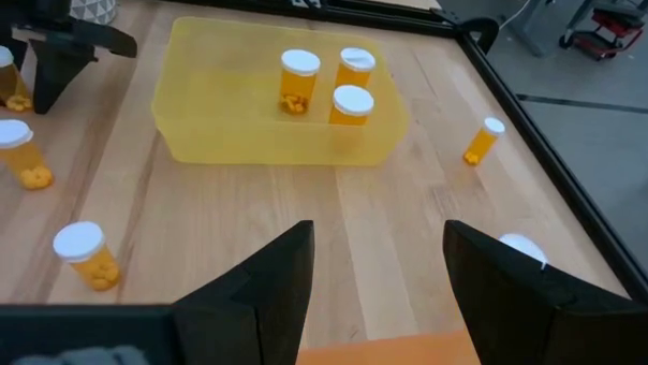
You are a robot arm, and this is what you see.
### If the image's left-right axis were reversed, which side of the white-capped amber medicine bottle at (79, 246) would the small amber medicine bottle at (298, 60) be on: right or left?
left

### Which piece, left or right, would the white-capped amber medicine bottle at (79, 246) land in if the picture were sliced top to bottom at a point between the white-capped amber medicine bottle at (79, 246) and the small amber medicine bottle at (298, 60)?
left

